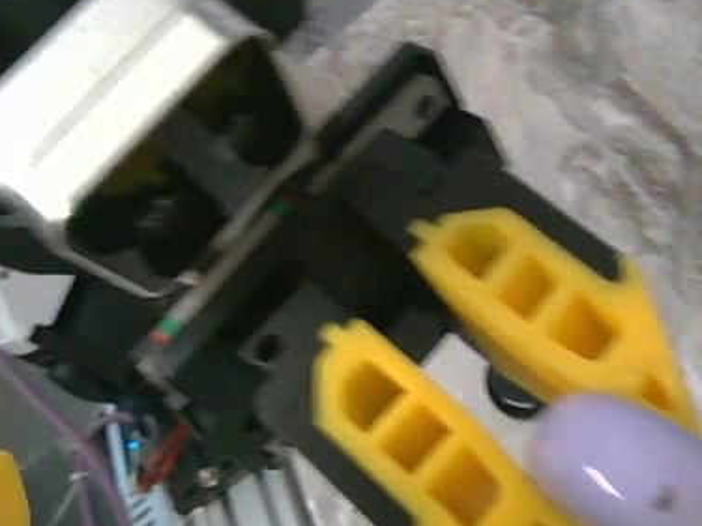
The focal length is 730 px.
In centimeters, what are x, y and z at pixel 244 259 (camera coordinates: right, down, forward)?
(-2.3, -0.1, 15.8)

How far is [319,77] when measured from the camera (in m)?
0.690

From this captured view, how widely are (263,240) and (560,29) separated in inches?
18.66

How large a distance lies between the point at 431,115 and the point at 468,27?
0.480m

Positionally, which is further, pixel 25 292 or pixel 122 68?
pixel 25 292

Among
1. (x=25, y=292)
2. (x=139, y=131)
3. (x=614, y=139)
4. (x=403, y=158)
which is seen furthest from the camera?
(x=614, y=139)

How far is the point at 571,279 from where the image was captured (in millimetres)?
133

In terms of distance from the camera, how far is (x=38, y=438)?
2.145ft

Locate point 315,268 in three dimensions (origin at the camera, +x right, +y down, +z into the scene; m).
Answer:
(-0.008, 0.001, 0.158)

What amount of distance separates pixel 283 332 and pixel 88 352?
36.4 cm

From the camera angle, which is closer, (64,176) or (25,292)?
(64,176)

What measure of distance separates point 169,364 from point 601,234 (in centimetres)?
36.3

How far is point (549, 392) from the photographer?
0.141m

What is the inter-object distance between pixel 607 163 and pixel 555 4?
0.172 metres

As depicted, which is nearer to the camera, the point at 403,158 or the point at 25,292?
the point at 403,158

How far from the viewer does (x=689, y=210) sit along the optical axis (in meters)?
0.430

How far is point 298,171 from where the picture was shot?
6.46 inches

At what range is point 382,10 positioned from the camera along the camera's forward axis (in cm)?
69.0

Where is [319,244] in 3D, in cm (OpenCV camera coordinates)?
(-0.7, -0.4, 15.7)

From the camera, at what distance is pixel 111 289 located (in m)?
0.472

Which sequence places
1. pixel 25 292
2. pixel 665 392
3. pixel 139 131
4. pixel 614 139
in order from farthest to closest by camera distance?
1. pixel 614 139
2. pixel 25 292
3. pixel 665 392
4. pixel 139 131

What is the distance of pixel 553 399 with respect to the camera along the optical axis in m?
0.142

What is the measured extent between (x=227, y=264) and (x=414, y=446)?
55mm
